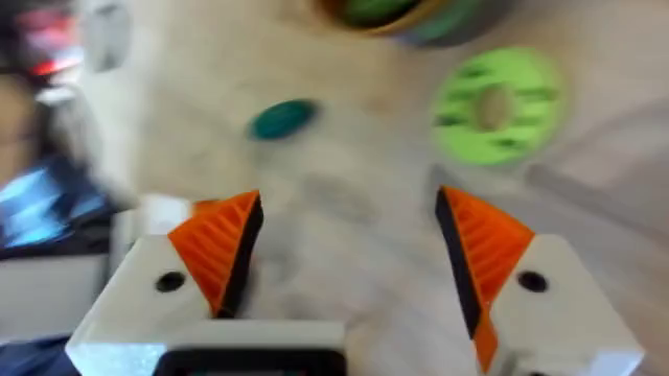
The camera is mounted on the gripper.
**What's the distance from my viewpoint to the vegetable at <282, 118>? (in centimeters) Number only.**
41.5

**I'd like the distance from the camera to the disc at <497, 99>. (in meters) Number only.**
0.301

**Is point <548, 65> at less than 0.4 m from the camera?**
yes

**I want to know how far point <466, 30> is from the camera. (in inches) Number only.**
12.7

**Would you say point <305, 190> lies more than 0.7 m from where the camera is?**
no

